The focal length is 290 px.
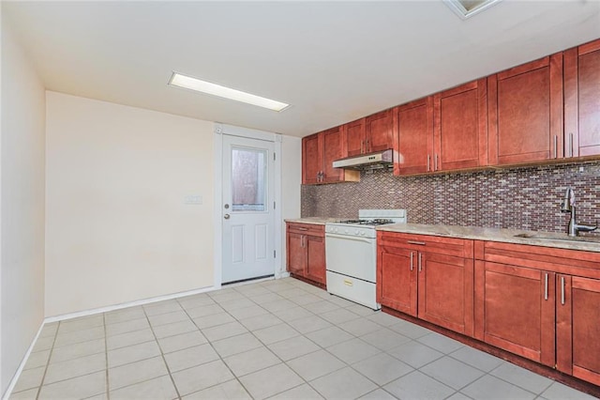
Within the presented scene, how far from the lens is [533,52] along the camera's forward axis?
210cm

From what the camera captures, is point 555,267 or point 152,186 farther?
point 152,186

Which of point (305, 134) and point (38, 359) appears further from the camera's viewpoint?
point (305, 134)

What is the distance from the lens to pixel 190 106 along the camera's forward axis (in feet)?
10.7

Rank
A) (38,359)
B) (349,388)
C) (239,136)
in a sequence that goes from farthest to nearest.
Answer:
(239,136) → (38,359) → (349,388)

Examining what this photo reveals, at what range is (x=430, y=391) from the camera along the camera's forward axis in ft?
5.79

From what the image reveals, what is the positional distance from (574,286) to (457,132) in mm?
1500

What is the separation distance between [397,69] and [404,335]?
7.31ft

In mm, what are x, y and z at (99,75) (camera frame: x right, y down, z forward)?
(-1703, -1057, 2490)

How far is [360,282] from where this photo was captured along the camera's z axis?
127 inches

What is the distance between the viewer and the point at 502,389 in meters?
1.79

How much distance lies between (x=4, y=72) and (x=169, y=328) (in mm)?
2224

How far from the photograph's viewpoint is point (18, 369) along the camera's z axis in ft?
6.41

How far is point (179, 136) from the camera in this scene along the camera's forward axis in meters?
3.63

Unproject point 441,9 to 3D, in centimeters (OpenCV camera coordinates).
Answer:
(80, -107, 165)

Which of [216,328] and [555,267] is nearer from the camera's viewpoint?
[555,267]

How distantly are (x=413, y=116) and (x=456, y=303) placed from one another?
6.09 ft

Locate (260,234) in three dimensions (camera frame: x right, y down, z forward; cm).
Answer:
(-60, 51, 438)

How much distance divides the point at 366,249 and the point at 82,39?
2951 mm

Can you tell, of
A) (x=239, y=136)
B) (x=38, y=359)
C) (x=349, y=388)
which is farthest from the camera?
(x=239, y=136)

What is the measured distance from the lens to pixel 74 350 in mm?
2275

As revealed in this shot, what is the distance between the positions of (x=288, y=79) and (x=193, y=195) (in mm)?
1977

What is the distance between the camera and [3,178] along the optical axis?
1720 mm
